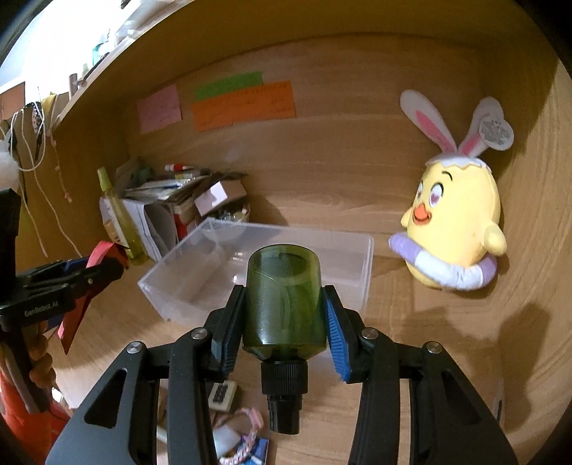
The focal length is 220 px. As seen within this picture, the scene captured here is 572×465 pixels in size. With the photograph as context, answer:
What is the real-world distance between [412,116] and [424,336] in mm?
297

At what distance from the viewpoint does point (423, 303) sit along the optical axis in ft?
0.793

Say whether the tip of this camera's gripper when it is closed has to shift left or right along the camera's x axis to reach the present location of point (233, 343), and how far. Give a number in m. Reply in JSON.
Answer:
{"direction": "left", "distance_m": 0.020}

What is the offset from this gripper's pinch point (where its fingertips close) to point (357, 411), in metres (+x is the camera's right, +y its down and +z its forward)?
(0.071, 0.130, 0.024)

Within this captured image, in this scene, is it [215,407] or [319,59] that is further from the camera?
[319,59]

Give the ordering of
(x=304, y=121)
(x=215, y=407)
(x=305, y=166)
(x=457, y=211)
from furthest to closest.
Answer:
(x=305, y=166), (x=304, y=121), (x=457, y=211), (x=215, y=407)

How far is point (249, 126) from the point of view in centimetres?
35.4

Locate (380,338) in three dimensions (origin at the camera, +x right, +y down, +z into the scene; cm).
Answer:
(3.6, 3.7, 7.0)

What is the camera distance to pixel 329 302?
98 millimetres

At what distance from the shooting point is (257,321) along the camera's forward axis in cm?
9.3

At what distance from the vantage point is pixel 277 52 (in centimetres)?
26.2

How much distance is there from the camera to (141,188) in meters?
0.381

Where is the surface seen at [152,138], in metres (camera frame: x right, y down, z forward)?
(-0.314, -0.239, 0.427)

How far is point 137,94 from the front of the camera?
0.358m

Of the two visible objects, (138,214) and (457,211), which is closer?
(457,211)

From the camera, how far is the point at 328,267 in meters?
0.311

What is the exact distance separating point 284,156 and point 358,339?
347 mm

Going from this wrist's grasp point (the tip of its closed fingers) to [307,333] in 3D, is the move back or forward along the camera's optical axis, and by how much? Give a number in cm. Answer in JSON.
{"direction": "back", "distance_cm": 4.1}

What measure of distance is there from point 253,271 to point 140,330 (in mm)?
278

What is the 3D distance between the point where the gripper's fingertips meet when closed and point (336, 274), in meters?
0.199

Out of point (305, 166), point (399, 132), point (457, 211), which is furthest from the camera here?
point (305, 166)

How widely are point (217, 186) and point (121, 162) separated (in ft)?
1.153

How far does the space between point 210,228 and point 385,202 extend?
301 mm

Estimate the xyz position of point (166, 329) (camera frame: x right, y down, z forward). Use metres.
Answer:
(-0.164, 0.131, 0.264)

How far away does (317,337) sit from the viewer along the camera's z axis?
90mm

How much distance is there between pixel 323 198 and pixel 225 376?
35.9 cm

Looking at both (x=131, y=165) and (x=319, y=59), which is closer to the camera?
(x=319, y=59)
